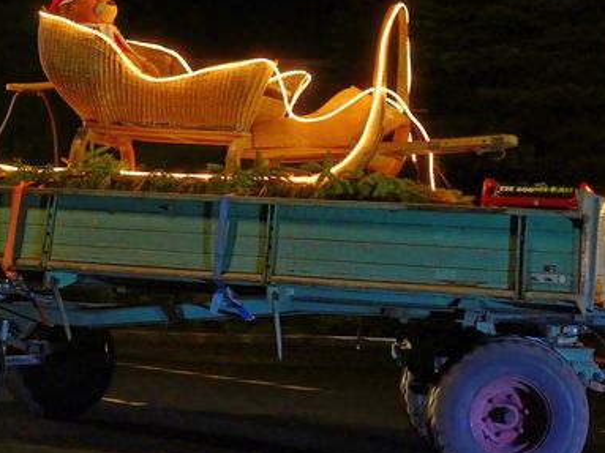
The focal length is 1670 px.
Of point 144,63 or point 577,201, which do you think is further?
point 144,63

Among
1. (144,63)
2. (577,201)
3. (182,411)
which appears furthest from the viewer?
(182,411)

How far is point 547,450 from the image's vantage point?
8.78m

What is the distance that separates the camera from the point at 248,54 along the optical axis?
42.2 m

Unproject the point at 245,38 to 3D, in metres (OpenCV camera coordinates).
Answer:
(-1.56, -5.13, 45.59)

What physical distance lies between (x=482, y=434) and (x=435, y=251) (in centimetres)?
102

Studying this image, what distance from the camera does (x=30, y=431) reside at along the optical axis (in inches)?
420

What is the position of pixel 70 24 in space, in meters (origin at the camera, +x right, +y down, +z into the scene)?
(-1.38, -1.20, 9.88)

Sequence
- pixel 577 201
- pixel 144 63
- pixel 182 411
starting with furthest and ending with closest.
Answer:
pixel 182 411 → pixel 144 63 → pixel 577 201

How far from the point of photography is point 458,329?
364 inches

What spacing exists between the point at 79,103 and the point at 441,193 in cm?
237

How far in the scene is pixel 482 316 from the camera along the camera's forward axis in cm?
900

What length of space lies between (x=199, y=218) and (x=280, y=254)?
509 mm

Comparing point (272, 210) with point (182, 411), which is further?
point (182, 411)

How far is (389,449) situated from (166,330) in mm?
9838

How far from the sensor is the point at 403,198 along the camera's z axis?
29.3ft

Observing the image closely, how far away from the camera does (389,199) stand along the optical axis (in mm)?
8906

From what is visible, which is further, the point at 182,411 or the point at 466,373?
the point at 182,411

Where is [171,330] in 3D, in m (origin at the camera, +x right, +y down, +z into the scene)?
(-1.57, 1.25, 20.02)

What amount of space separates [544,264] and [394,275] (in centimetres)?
79

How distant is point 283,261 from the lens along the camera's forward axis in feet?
29.6

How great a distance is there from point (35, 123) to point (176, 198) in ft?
95.5

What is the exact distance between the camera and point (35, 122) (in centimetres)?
3770
